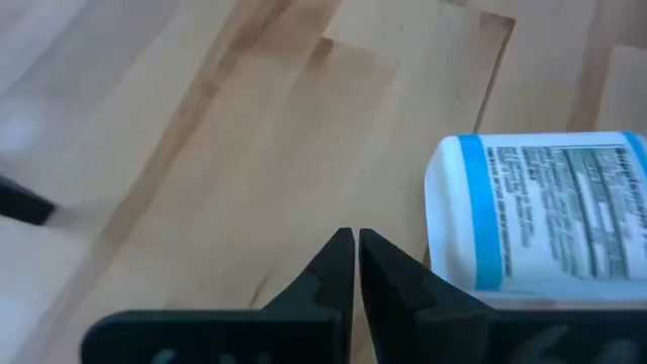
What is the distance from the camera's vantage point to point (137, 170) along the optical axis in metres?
0.15

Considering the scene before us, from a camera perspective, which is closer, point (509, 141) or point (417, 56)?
point (509, 141)

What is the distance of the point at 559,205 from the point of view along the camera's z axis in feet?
0.29

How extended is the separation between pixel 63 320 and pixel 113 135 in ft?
0.27

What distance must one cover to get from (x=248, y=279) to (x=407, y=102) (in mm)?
103

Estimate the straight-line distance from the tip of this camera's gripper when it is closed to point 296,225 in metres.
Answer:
0.03

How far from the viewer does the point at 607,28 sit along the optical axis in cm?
15.5

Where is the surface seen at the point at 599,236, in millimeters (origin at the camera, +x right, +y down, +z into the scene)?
(72, 13, 85)

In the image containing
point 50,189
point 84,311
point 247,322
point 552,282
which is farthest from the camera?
point 50,189

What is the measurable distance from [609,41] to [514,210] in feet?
0.42

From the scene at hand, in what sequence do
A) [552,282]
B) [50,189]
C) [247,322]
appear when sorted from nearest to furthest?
[247,322]
[552,282]
[50,189]

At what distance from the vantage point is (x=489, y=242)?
0.09m

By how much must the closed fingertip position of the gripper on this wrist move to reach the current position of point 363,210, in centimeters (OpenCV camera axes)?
(0.5, -0.8, 2.4)

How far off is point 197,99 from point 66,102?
7.2cm

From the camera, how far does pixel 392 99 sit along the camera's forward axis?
151 millimetres

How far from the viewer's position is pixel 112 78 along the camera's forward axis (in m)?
0.17

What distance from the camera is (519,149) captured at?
95 millimetres

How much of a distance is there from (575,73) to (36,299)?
0.25 metres

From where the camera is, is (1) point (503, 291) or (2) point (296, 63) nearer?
(1) point (503, 291)

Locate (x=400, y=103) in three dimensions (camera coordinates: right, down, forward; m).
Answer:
(0.034, -0.037, 0.150)

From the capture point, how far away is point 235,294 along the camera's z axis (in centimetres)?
12.6

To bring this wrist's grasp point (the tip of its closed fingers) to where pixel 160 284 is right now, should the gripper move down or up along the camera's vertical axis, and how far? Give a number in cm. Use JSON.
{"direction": "down", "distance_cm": 2.1}

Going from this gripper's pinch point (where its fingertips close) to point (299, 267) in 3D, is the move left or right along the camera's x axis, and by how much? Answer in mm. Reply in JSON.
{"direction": "left", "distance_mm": 20}

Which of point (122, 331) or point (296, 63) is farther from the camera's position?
point (296, 63)

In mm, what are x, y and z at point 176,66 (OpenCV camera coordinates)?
(-78, -62, 170)

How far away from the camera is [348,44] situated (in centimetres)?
16.5
